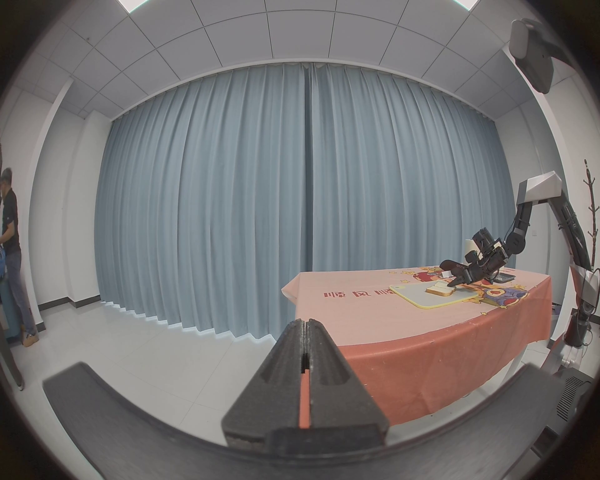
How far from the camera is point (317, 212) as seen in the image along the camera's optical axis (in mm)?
1245

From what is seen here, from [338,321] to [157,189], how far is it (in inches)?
75.93

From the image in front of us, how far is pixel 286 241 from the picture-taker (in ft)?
4.174

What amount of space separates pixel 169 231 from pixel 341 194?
1.582 metres

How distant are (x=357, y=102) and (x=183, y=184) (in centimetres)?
184.6

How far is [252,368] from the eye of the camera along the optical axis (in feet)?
3.165

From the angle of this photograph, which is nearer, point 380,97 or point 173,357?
point 173,357

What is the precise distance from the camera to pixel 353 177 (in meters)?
1.290

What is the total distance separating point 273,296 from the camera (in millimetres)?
1292

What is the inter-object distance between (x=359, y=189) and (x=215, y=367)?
179.6 cm

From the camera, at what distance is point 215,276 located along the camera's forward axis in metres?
1.313

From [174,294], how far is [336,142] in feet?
6.806

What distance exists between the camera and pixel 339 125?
1.247m

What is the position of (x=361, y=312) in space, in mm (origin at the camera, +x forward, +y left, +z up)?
(353, -147, -177)

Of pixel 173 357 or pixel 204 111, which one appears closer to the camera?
pixel 173 357

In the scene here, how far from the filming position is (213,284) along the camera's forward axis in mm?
1293

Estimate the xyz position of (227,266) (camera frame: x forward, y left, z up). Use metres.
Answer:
(1.294, 0.612, -0.238)

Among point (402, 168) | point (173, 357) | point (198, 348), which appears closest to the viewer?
point (173, 357)

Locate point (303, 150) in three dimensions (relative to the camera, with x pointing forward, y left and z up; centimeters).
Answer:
(124.8, -3.3, 72.9)

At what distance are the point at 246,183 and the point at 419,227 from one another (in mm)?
1576

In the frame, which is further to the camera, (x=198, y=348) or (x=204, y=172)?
(x=204, y=172)

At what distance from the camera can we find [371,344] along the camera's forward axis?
0.759 feet

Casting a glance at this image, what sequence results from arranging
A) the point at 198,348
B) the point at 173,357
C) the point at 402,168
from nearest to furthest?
1. the point at 173,357
2. the point at 198,348
3. the point at 402,168
